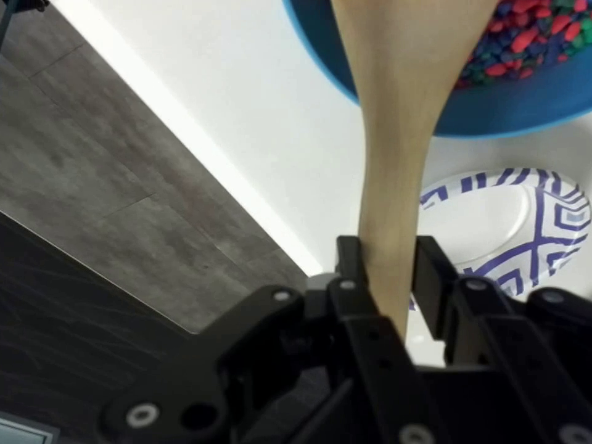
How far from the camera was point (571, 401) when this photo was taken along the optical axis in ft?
0.245

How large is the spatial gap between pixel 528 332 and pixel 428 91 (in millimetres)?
85

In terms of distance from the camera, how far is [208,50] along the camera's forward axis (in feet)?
0.744

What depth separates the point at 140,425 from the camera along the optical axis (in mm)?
78

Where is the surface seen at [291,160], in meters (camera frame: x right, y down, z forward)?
(-0.003, -0.038, 0.283)

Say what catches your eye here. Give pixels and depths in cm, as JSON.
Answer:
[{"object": "cooking stick", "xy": [393, 141], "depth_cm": 15.3}]

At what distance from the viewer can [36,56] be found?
1.126m

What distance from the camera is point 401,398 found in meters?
0.076

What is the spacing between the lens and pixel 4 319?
196.9cm

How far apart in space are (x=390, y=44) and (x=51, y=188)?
60.14 inches

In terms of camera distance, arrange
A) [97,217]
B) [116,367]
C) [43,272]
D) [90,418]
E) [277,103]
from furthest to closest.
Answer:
1. [90,418]
2. [116,367]
3. [43,272]
4. [97,217]
5. [277,103]

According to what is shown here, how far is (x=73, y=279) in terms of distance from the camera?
1801 mm

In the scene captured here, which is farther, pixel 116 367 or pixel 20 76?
pixel 116 367

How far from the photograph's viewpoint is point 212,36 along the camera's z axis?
0.726ft

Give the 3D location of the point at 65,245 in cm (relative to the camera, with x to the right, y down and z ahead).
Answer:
(-83.2, 8.6, 165.1)

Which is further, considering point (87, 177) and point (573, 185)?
point (87, 177)

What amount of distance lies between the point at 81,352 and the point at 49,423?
36.36 inches

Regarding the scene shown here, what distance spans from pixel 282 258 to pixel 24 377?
1600 mm
